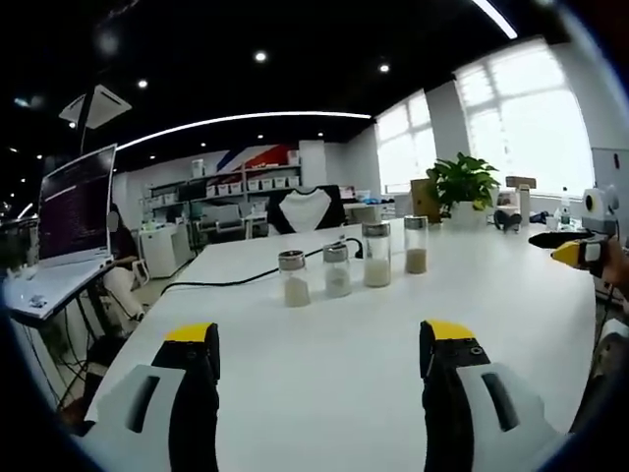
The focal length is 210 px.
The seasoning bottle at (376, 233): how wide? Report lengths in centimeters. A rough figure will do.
Something like 5 centimeters.
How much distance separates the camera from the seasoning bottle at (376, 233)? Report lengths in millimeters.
359 millimeters from the camera.
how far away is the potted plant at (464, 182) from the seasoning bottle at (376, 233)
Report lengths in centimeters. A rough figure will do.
Just about 73 centimeters.
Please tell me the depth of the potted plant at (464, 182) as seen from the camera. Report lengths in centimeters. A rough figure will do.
Depth: 77 centimeters.
